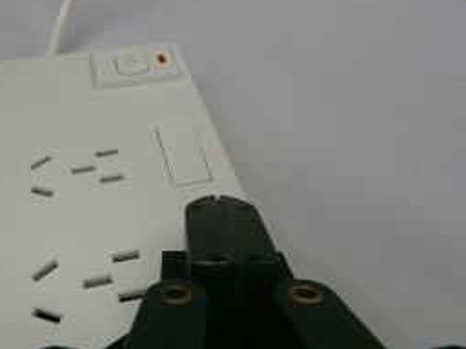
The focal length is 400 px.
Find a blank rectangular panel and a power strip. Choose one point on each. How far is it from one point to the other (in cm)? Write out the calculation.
Blank rectangular panel: pixel (182, 155), depth ~ 14.1 cm
Power strip: pixel (71, 224), depth ~ 12.2 cm
Difference in the image plane ~ 4.1 cm
Depth difference = 14.1 - 12.2 = 1.9 cm
Total distance = sqrt(difference in the image plane**2 + depth difference**2) = sqrt(4.1**2 + 1.9**2) = 4.5 cm
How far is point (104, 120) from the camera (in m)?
0.152
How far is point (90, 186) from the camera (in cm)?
13.1
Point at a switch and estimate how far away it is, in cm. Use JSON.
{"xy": [130, 64], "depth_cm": 17.1}
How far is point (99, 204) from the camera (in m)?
0.127
